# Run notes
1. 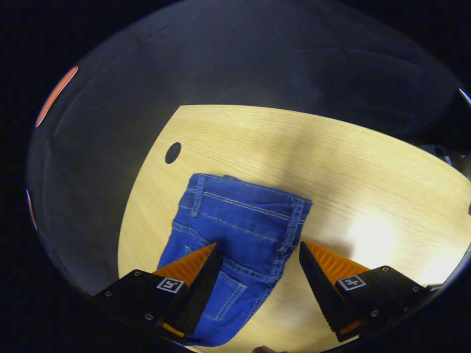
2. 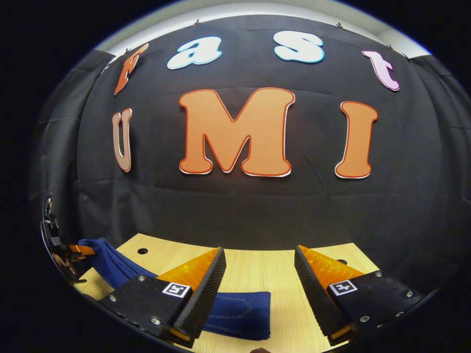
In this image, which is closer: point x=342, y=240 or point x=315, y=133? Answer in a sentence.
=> When point x=342, y=240 and point x=315, y=133 are compared by distance to the camera, the closer is point x=315, y=133.
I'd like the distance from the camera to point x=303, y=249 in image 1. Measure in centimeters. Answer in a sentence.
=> Point x=303, y=249 in image 1 sits 10.9 cm from the camera.
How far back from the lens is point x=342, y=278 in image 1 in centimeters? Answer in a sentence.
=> From the lens, point x=342, y=278 in image 1 is about 4.9 cm away.
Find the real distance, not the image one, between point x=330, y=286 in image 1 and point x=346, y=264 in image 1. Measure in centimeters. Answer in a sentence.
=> Measured point to point, point x=330, y=286 in image 1 and point x=346, y=264 in image 1 are 3.1 cm apart.
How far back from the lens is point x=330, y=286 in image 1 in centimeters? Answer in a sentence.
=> From the lens, point x=330, y=286 in image 1 is about 4.7 cm away.
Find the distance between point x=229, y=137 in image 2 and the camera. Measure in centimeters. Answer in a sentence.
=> The distance between the lens and point x=229, y=137 in image 2 is 43.3 cm.
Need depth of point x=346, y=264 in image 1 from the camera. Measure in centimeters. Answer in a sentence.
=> Point x=346, y=264 in image 1 appears at a camera distance of 6.4 cm.
